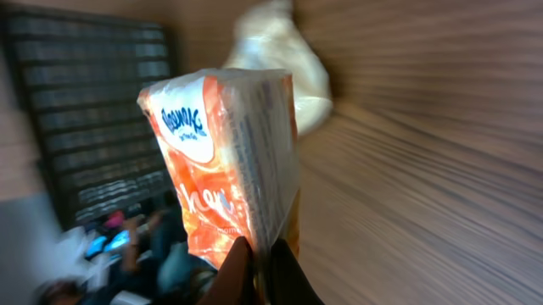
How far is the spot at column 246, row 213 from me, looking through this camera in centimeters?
8.3

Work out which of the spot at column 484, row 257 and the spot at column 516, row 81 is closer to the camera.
spot at column 516, row 81

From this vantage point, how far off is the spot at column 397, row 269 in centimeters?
21.2

